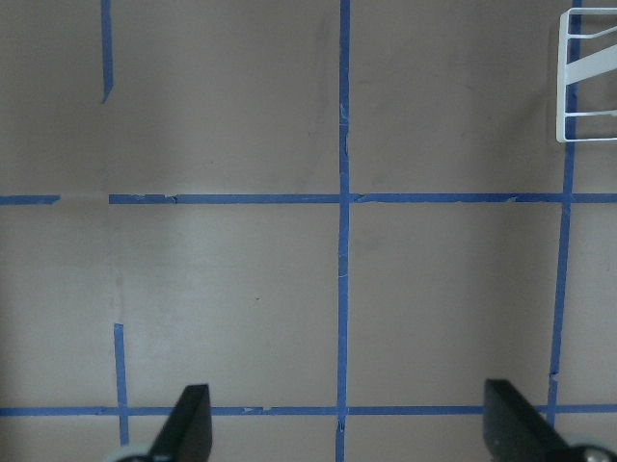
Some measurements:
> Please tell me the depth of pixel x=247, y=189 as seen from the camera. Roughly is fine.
48cm
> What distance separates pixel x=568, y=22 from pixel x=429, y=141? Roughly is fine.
18cm
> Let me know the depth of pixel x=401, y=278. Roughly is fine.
49cm
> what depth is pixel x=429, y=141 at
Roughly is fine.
47cm
